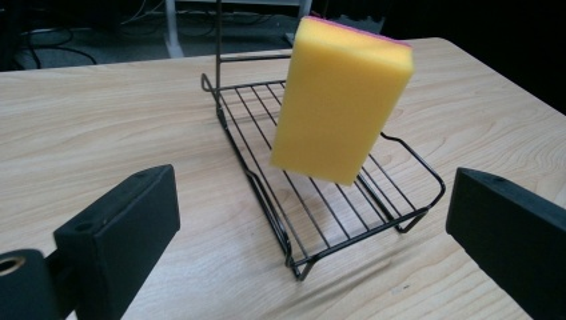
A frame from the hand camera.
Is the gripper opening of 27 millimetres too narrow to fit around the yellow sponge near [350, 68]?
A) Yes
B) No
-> A
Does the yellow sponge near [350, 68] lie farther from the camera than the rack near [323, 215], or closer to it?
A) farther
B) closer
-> B
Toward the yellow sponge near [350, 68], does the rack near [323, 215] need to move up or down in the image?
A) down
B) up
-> B
